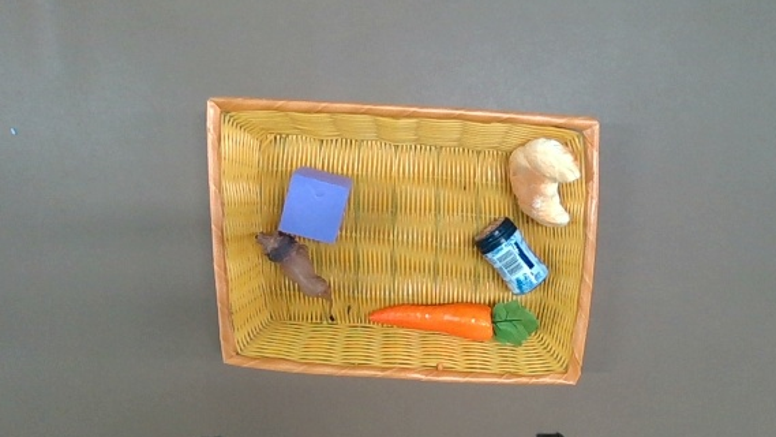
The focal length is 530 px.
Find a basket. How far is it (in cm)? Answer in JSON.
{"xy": [428, 170], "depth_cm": 58.8}
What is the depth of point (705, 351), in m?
0.625
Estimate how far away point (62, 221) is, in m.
0.607
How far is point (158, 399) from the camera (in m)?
0.642
